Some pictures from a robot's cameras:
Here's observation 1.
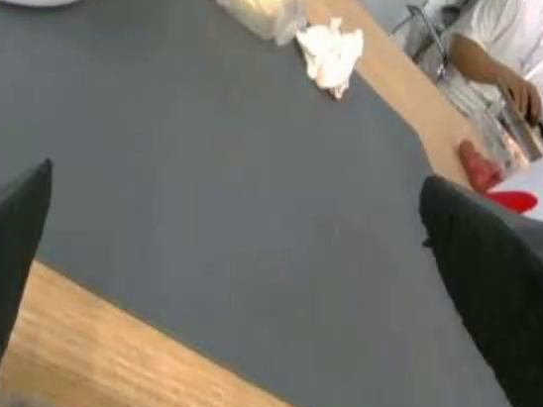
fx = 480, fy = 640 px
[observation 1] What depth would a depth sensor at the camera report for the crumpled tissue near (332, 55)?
about 18.6 inches
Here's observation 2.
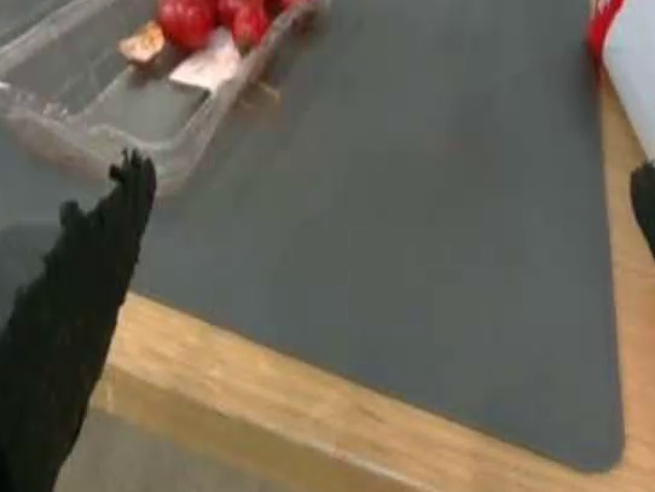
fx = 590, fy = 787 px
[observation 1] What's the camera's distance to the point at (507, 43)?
about 82.9 inches
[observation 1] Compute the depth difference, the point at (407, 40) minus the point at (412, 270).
about 78.7 inches
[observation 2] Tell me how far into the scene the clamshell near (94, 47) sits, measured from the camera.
about 13.0 inches
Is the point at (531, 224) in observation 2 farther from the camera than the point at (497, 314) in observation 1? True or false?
true
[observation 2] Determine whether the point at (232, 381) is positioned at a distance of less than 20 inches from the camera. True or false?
true
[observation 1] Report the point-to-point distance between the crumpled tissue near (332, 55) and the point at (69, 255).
about 13.4 inches
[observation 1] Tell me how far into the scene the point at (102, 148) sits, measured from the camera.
about 9.0 inches
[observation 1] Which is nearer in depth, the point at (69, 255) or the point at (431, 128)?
the point at (69, 255)
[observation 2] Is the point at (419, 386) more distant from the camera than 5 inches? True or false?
true
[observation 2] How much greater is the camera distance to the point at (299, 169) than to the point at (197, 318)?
about 2.2 inches
